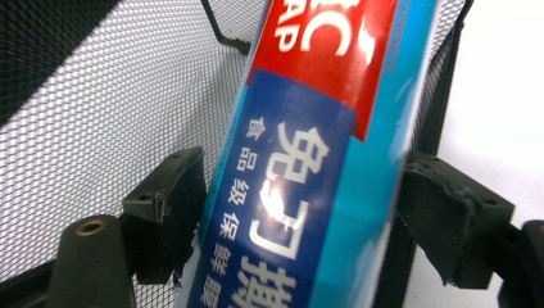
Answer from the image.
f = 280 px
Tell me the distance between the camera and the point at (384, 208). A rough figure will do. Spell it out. sixty-seven millimetres
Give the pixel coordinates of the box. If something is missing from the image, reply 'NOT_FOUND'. (308, 159)
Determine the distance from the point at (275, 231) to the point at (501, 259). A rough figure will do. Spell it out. fifty-three millimetres
